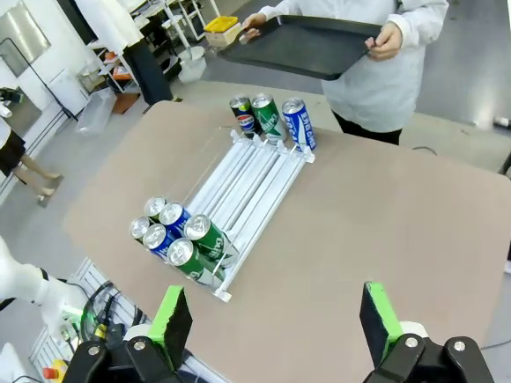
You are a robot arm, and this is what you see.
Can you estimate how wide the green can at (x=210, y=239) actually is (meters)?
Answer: Approx. 0.051 meters
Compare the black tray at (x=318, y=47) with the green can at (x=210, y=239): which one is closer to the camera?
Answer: The green can
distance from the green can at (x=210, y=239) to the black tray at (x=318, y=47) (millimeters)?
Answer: Approx. 526 millimeters
